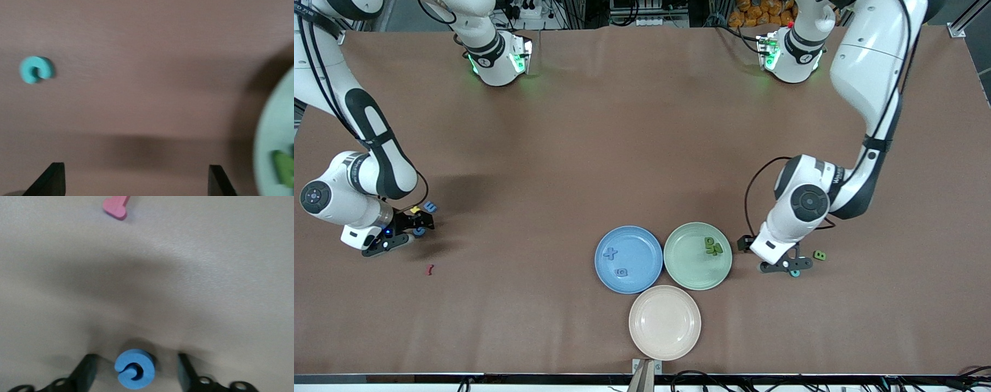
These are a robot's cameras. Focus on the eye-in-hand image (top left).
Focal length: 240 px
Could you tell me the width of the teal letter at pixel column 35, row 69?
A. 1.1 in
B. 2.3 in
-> A. 1.1 in
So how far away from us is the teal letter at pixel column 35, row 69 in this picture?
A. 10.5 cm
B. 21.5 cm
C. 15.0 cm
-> B. 21.5 cm
